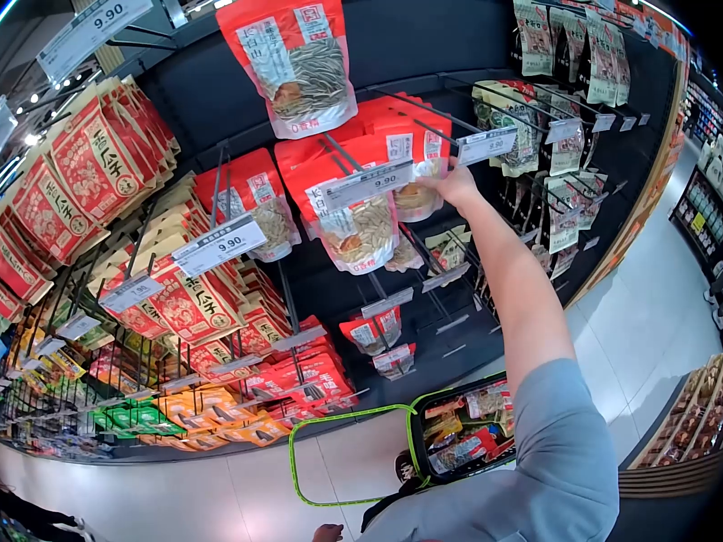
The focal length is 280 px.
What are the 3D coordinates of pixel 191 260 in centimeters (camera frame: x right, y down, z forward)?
(-18.0, -1.2, 25.5)

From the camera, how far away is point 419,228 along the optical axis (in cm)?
98.3

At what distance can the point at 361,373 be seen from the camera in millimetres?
1266

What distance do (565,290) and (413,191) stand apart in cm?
98.3

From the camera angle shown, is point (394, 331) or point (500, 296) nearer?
point (500, 296)

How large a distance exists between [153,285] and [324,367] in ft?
2.071

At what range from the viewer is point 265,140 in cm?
56.8

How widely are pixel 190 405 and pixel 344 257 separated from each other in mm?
815

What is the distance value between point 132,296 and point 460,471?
1.117 m

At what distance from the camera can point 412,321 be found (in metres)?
1.359

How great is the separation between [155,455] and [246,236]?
1706mm

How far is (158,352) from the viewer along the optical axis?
30.03 inches

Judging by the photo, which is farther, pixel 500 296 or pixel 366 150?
pixel 366 150

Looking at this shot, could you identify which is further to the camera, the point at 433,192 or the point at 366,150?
the point at 433,192

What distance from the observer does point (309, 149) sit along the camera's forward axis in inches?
18.52

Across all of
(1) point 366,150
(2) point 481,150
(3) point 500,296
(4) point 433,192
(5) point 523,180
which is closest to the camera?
(2) point 481,150

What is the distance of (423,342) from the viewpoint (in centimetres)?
135.0

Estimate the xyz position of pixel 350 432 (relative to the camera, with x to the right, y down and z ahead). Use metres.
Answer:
(-0.038, 0.758, 1.155)

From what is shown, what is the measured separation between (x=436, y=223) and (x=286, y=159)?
0.658 metres

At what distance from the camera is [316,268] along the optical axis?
106.5 centimetres

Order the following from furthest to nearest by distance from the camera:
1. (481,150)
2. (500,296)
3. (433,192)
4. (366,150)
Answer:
(433,192) → (366,150) → (500,296) → (481,150)

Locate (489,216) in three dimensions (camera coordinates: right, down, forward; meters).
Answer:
(0.197, -0.082, 0.389)

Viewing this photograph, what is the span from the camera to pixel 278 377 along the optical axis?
2.609 feet
